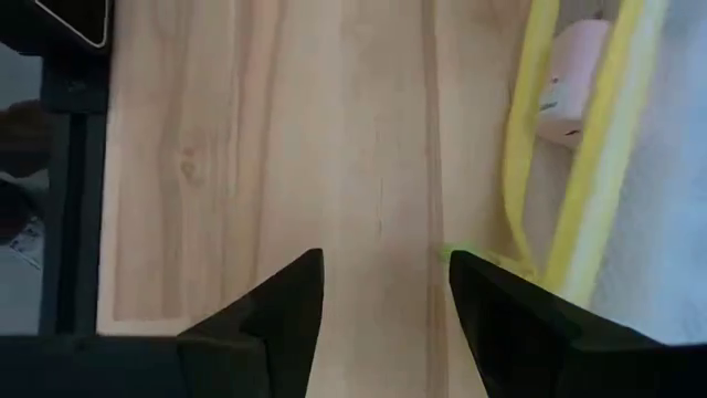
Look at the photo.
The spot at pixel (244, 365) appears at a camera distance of 4.8 centimetres.
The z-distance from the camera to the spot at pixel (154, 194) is 14.2 centimetres.
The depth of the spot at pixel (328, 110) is 15.4 centimetres.
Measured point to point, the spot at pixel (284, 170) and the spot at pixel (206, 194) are 3.3 centimetres apart.
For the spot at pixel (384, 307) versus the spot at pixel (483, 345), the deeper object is the spot at pixel (384, 307).
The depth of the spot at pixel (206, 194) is 14.4 centimetres.
